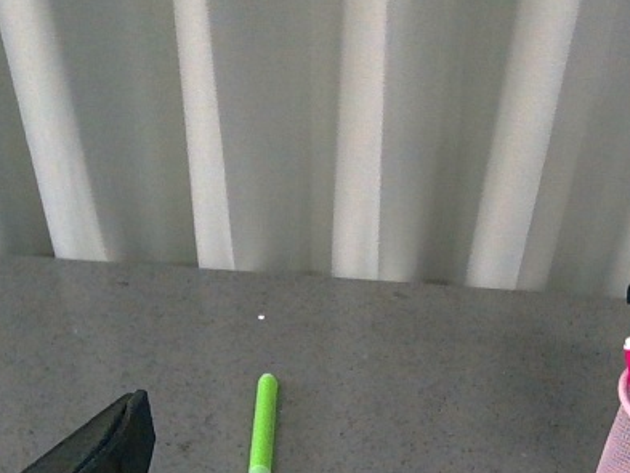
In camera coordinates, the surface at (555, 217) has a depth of 62.8cm.
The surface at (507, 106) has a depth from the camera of 58.1cm.
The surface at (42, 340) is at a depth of 57.3cm.
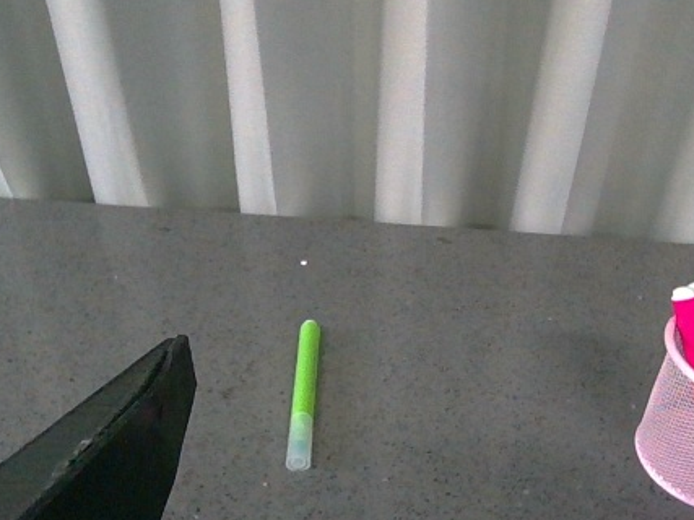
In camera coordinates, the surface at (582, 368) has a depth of 49.8cm.
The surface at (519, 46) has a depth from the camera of 57.9cm.
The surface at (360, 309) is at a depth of 55.5cm.
